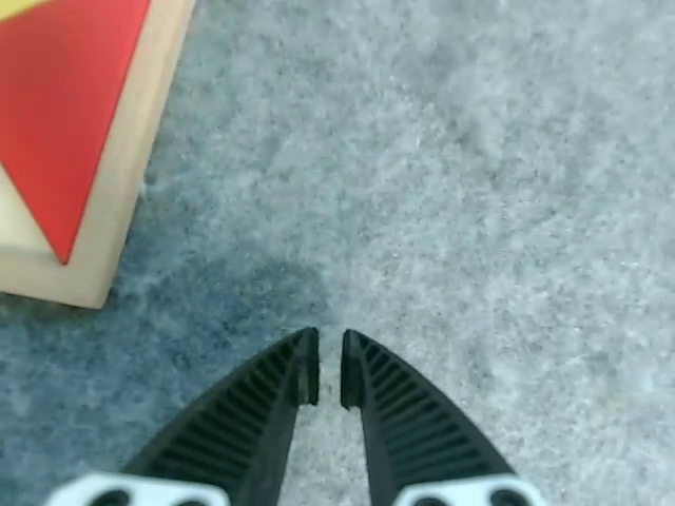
[INFO] range to the surface at (427, 311): 143 millimeters
[INFO] the surface at (147, 440) z-depth: 127 millimeters
[INFO] farther object (the surface at (422, 53) | the surface at (200, 353)): the surface at (422, 53)
[INFO] the surface at (413, 358) depth value: 140 millimeters
